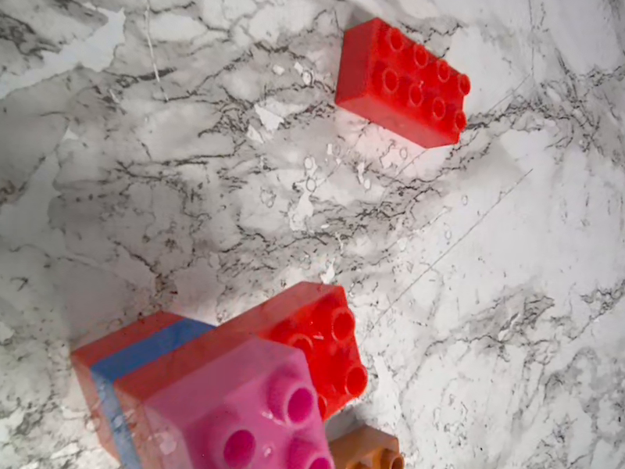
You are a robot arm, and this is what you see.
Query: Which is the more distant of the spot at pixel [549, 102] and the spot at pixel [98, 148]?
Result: spot at pixel [549, 102]
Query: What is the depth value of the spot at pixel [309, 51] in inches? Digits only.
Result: 8.1
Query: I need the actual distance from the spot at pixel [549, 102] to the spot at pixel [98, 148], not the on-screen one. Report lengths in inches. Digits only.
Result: 11.1
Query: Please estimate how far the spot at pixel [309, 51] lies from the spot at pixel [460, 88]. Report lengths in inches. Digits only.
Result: 3.0
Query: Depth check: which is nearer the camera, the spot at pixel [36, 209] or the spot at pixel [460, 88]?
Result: spot at pixel [36, 209]
